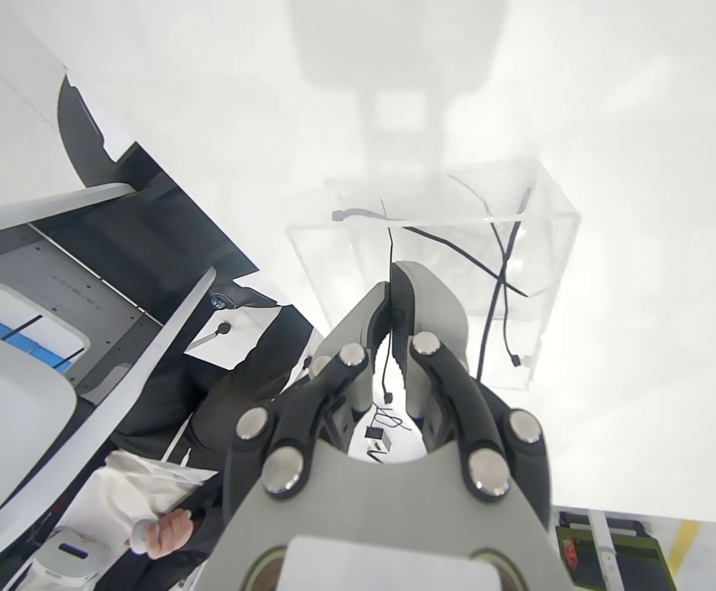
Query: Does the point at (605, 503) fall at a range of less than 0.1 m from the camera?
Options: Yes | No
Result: No
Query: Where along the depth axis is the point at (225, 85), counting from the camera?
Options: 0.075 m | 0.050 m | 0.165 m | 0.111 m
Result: 0.111 m
